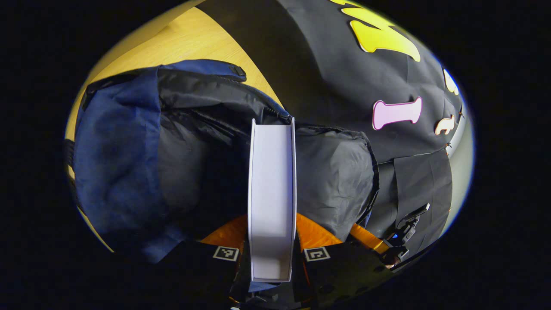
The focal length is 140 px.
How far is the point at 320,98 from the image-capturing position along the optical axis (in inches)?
16.39

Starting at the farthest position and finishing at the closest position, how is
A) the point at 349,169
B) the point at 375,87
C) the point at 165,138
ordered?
1. the point at 375,87
2. the point at 349,169
3. the point at 165,138

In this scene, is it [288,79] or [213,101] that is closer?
[213,101]

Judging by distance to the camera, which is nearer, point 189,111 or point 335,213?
point 189,111

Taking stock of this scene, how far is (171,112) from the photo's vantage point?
0.11 metres

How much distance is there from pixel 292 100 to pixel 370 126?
0.35m

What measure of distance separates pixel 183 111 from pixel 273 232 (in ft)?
0.54

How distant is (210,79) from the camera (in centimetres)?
11.5

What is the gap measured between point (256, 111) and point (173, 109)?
0.10 m

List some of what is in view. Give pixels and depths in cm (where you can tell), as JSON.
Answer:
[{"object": "schoolbag", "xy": [129, 142]}, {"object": "wooden worktop", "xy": [189, 43]}, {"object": "white book", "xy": [272, 193], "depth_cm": 10.2}]

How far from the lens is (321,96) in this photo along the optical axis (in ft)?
1.33

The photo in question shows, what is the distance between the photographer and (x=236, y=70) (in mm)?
230

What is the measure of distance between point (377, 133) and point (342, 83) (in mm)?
333

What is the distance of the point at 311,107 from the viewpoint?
469mm

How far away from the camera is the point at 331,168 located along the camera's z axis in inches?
5.97

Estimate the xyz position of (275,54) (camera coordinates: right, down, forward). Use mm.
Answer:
(1, -330, 285)

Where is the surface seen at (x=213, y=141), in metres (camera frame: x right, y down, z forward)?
(-0.076, -0.021, 0.156)

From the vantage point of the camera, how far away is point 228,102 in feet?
0.43
